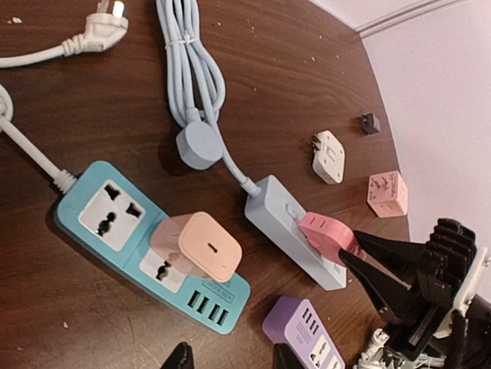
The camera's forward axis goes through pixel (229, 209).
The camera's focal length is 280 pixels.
Output the position of the teal power strip minus the position of the fingertips, along camera axes x right, y down, z forward, in centimetres. (-7.8, -5.2, 6.8)
Express the peach adapter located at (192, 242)'s location in a fingertip-centered frame whose axes match the camera (x right, y down, z forward). Units: centimetres. (-2.2, -3.5, 5.8)
